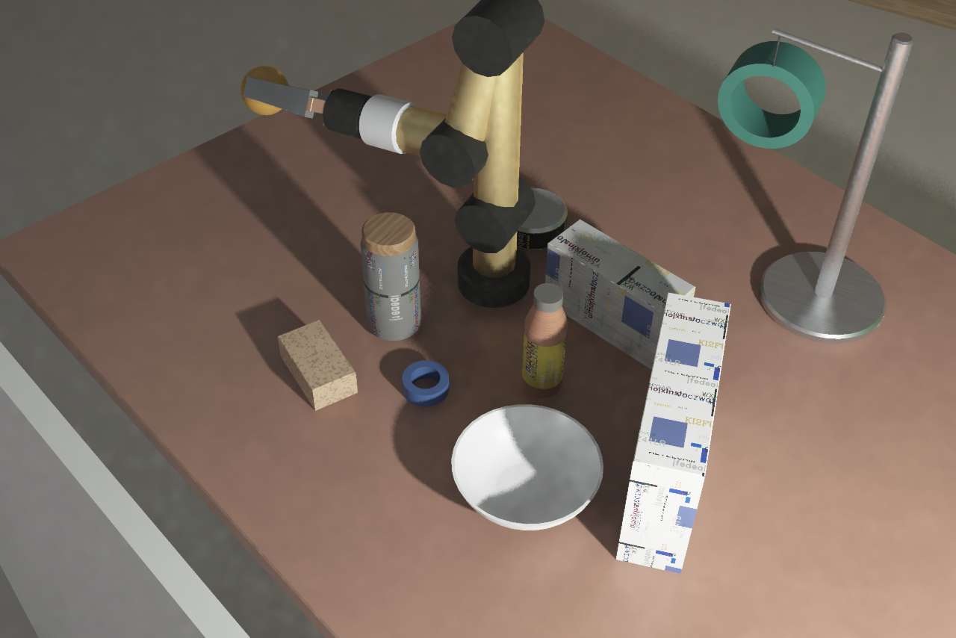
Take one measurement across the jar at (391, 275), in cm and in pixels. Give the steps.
Physical span ≈ 6.0 cm
Edges: (363, 278), (419, 274)
Span in pixels = √((419 − 363)² + (278 − 274)²) = 56 px
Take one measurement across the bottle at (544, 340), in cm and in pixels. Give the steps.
Physical span ≈ 4.3 cm
Edges: (523, 339), (565, 341)
Span in pixels = √((565 − 523)² + (341 − 339)²) = 42 px
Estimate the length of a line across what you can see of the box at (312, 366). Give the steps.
Physical span ≈ 5.7 cm
Edges: (295, 378), (339, 350)
Span in pixels = √((339 − 295)² + (378 − 350)²) = 52 px
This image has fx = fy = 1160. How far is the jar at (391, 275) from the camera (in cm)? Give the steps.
Depth = focal length × physical span / span in pixels = 1160 × 6.0 / 56 = 124.3 cm
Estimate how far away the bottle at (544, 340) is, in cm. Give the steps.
Depth = focal length × physical span / span in pixels = 1160 × 4.3 / 42 = 118.8 cm
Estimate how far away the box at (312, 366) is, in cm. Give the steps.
Depth = focal length × physical span / span in pixels = 1160 × 5.7 / 52 = 127.2 cm
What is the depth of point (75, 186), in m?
2.737
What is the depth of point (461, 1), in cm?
333.1
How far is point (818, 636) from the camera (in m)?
1.065
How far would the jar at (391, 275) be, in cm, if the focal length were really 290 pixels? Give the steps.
Depth = focal length × physical span / span in pixels = 290 × 6.0 / 56 = 31.1 cm
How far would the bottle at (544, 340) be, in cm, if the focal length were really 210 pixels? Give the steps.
Depth = focal length × physical span / span in pixels = 210 × 4.3 / 42 = 21.5 cm
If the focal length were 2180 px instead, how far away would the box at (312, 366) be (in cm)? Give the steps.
Depth = focal length × physical span / span in pixels = 2180 × 5.7 / 52 = 239.0 cm
